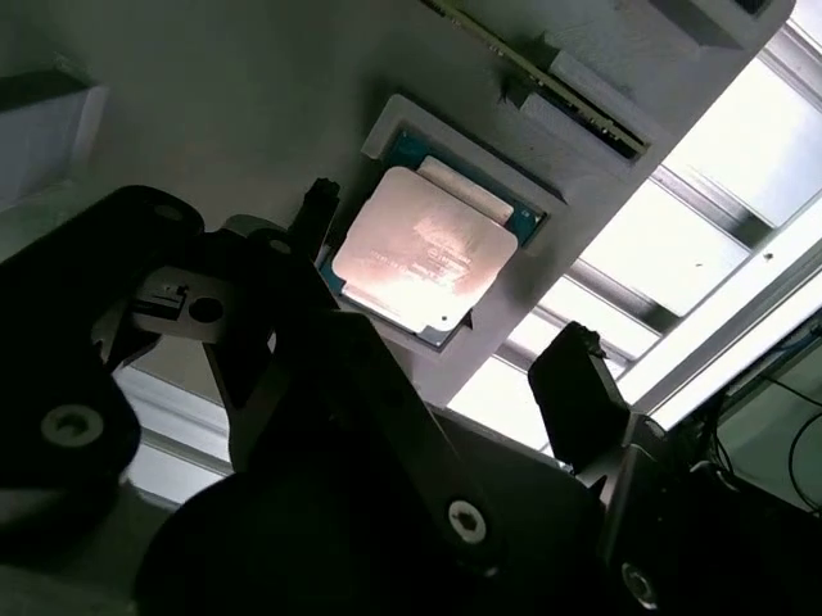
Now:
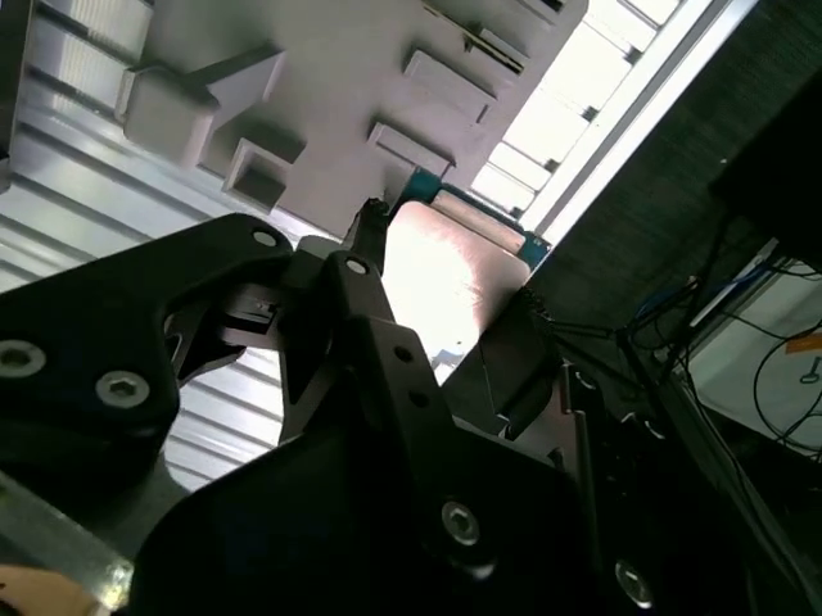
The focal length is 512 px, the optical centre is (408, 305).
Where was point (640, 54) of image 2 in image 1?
out of view
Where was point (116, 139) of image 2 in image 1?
out of view
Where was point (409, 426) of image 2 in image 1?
on the gripper
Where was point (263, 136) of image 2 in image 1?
hidden
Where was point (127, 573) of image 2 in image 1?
on the gripper
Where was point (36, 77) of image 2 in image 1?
out of view
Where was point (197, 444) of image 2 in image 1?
out of view
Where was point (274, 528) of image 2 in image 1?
on the gripper
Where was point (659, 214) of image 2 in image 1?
hidden
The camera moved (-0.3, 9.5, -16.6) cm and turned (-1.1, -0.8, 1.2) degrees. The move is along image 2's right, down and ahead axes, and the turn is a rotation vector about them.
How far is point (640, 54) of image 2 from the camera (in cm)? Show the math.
Same point in image 1: out of view, so can't triangulate
Depth ≈ 30.7 cm
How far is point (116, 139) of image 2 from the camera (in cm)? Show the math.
Same point in image 1: out of view, so can't triangulate
Depth ≈ 34.2 cm
